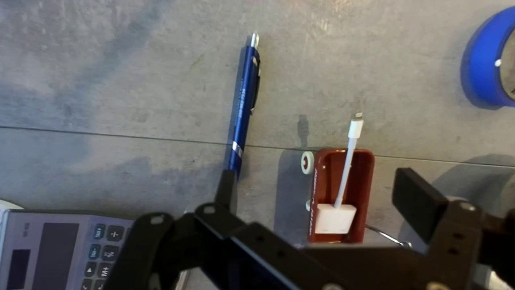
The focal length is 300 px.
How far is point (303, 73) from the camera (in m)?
0.251
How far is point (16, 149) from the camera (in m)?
0.221
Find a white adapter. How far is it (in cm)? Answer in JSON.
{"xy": [335, 219], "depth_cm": 25.4}
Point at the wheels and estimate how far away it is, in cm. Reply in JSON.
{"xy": [307, 162], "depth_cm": 26.0}
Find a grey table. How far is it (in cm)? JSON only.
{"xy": [181, 80], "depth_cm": 23.2}
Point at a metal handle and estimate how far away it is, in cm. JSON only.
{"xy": [389, 237], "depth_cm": 32.8}
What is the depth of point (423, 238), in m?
0.133
